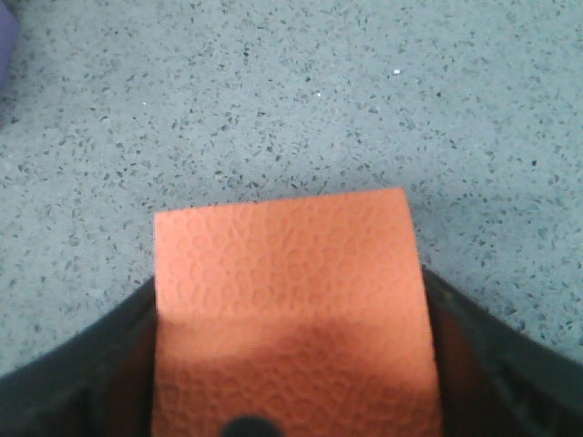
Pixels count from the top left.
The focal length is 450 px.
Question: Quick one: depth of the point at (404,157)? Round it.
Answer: 18 centimetres

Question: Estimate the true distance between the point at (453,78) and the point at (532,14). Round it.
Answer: 5 centimetres

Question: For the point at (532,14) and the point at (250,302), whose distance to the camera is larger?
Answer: the point at (532,14)

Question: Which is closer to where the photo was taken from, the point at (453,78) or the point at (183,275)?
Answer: the point at (183,275)

